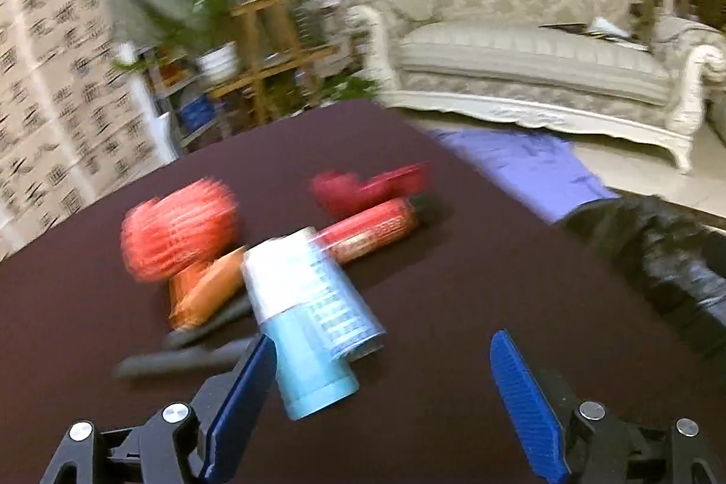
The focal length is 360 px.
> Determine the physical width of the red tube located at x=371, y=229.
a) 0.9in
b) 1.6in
a
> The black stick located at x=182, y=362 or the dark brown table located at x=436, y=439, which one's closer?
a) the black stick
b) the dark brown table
b
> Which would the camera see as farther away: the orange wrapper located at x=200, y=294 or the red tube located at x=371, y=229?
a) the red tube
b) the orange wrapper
a
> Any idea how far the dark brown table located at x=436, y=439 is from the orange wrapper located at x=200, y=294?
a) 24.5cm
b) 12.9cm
b
